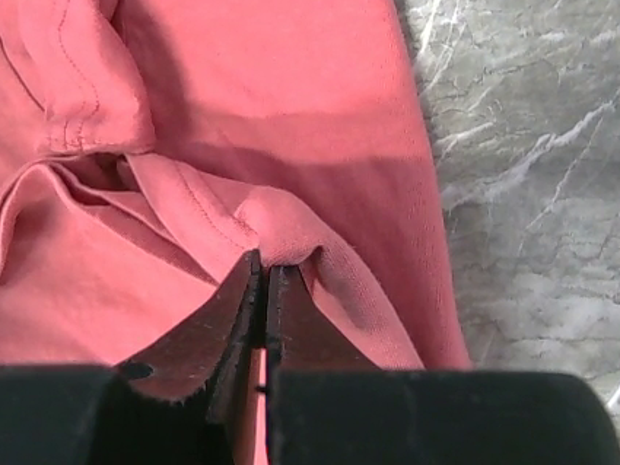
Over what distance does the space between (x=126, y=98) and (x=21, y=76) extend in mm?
63

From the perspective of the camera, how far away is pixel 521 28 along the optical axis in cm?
16.0

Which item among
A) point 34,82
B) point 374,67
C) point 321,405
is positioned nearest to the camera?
point 321,405

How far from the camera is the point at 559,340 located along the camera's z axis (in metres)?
0.196

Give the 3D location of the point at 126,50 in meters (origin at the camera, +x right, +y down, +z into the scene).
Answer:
(-0.065, -0.064, 0.195)

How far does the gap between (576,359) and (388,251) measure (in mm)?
72

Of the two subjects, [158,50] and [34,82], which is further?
[34,82]

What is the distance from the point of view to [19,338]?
26.4cm

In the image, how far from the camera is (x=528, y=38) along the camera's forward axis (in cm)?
16.1

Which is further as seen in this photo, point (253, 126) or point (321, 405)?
point (253, 126)

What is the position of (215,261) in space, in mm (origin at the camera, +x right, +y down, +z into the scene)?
(-31, 9, 184)

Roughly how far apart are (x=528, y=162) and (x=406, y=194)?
3.8 cm

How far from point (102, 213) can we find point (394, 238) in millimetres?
108

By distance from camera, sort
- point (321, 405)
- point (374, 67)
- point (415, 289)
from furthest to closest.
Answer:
point (415, 289) > point (374, 67) > point (321, 405)

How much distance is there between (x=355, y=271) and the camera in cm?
17.0

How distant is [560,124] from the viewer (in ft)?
0.548

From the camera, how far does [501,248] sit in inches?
7.51

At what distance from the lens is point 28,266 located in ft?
0.806

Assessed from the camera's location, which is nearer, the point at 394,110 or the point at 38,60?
the point at 394,110

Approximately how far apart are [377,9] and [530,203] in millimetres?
76

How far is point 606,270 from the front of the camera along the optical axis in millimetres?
180

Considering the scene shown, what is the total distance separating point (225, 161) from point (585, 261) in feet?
0.411

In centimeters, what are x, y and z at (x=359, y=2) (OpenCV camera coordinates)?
(1.5, -7.0, 16.9)
